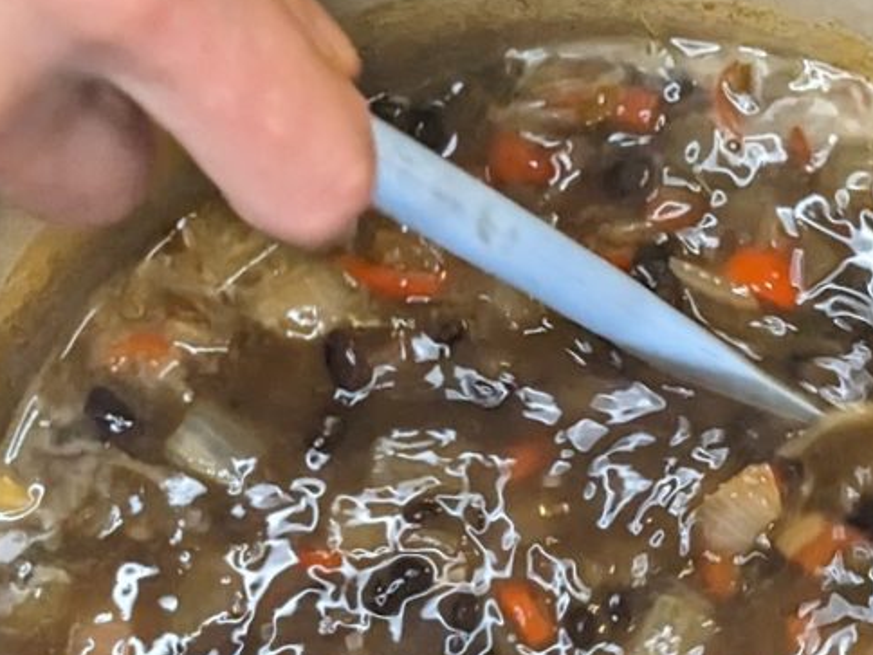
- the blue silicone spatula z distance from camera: 42.7 cm
